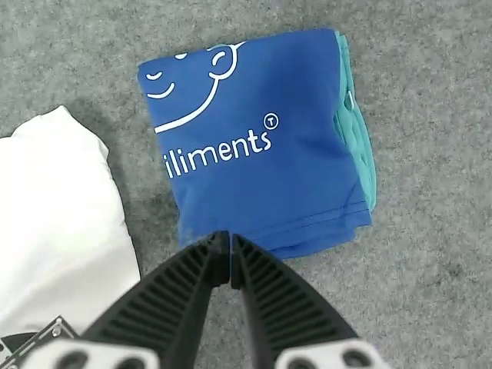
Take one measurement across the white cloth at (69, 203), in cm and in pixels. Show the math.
Real span: about 16.8 cm
Edge pixels: (69, 114), (69, 323)
Span in the image = 323 - 114 = 209 px
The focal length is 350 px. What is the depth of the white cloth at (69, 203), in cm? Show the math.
Depth = focal length * real span / span in the image = 350 * 16.8 / 209 = 28.1 cm
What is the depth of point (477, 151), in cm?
32.0
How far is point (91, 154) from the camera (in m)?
0.279
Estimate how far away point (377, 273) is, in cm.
30.8
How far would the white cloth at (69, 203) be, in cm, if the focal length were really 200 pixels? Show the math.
Depth = focal length * real span / span in the image = 200 * 16.8 / 209 = 16.1 cm
